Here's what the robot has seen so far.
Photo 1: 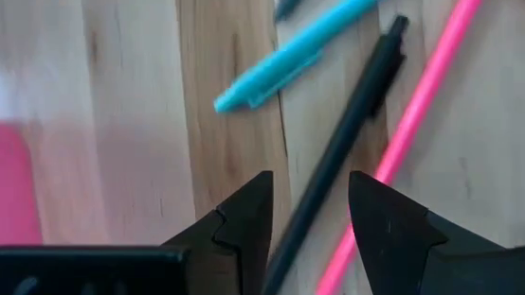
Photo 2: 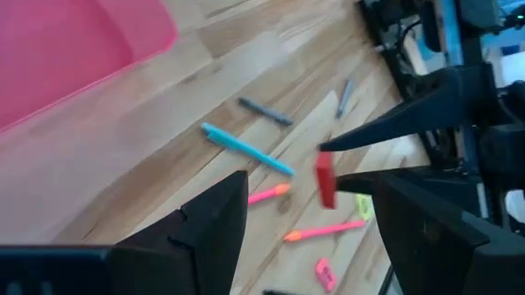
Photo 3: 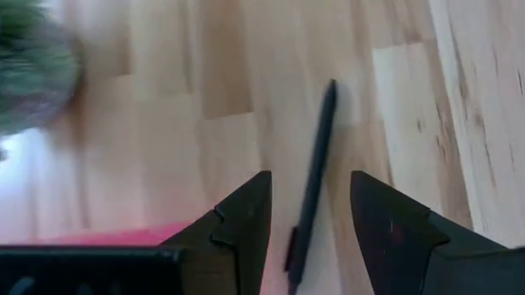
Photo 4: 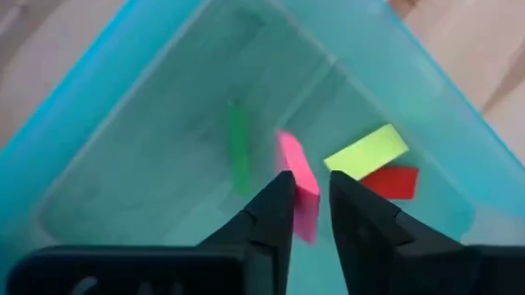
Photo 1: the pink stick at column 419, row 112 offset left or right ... Right by 4.4 cm
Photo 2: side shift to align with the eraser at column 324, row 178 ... Right by 0.9 cm
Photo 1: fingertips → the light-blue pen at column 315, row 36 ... 6.2 cm
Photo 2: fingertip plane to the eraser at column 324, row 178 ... 4.8 cm
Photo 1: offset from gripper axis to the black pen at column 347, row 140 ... Right by 1.5 cm, then up by 0.8 cm
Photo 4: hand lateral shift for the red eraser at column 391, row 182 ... Right by 5.6 cm
